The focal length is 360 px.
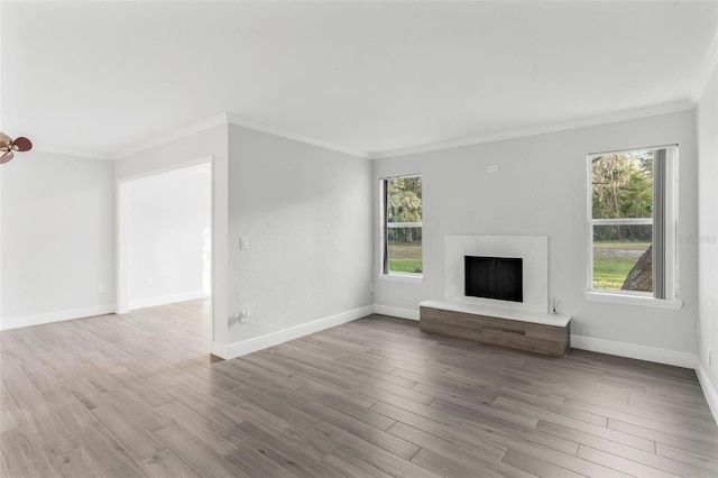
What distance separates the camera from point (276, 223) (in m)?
4.36

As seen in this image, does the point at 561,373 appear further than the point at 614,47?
Yes

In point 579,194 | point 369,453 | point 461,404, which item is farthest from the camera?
point 579,194

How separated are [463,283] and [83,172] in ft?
19.9

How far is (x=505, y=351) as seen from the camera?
4.02 m

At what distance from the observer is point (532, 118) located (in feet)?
13.1

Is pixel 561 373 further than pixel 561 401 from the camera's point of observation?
Yes

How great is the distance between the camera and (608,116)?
12.6ft

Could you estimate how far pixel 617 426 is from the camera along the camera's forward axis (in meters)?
2.47

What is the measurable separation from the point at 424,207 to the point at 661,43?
128 inches

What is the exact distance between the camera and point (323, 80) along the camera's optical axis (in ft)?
9.64

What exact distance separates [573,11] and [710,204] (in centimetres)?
196

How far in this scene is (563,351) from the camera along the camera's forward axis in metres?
3.84

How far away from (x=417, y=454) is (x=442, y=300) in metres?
3.13

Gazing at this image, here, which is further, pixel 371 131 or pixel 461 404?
pixel 371 131

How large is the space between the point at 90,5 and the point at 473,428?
3.45 metres

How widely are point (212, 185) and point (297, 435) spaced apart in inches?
108

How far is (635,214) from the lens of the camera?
3.86 meters

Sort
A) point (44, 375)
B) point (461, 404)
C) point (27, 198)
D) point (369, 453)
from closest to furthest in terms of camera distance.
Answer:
point (369, 453) < point (461, 404) < point (44, 375) < point (27, 198)

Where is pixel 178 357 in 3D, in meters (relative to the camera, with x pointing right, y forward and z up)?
(-1.96, 3.89, -1.29)

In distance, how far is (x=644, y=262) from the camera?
3.83 metres

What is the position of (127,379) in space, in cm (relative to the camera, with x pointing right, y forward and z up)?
(-214, 330, -130)

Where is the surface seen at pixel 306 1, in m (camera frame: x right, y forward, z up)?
(-0.28, 1.92, 1.27)
